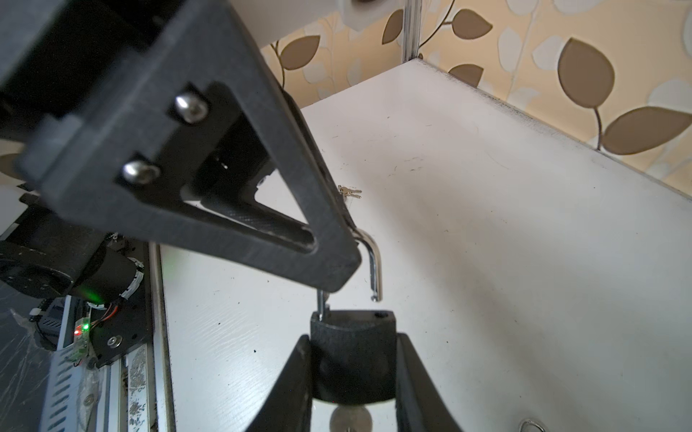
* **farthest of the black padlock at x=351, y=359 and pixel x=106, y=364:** pixel x=106, y=364
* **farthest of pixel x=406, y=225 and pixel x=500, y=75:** pixel x=500, y=75
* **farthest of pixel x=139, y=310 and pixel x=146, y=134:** pixel x=139, y=310
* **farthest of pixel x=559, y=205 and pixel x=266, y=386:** pixel x=559, y=205
